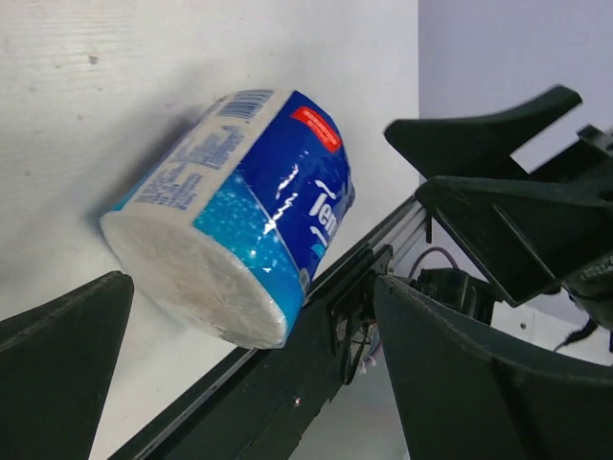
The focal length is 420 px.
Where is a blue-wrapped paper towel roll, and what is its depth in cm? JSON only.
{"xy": [220, 229], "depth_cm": 17.6}
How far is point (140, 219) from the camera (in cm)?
18.5
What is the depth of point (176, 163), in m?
0.201
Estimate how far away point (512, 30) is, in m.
0.581
